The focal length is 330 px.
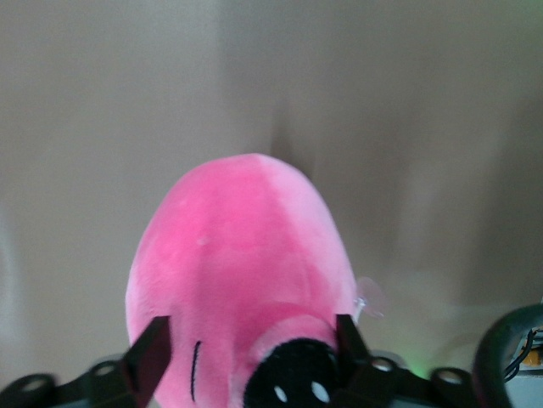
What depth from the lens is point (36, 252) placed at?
543 millimetres

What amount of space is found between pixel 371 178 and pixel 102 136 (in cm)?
43.9

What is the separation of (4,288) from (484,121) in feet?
2.854

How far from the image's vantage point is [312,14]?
0.464m

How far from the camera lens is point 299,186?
0.662 feet

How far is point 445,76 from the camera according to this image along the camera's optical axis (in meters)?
0.520

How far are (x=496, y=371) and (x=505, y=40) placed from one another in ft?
1.969

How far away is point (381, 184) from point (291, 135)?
0.606 feet

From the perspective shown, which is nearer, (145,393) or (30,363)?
(145,393)

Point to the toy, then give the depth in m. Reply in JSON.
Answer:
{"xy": [238, 246], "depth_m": 0.164}

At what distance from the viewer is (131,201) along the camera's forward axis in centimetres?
53.3

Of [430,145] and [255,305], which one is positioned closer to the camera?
[255,305]

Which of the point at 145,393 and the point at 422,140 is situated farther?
the point at 422,140

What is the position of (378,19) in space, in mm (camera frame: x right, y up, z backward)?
(154, 273, -477)

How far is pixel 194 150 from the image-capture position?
51.6 centimetres

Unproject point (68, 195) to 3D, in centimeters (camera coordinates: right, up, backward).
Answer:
(-32.5, 1.6, -51.6)

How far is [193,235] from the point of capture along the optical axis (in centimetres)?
17.0

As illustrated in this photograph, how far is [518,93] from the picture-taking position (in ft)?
1.782
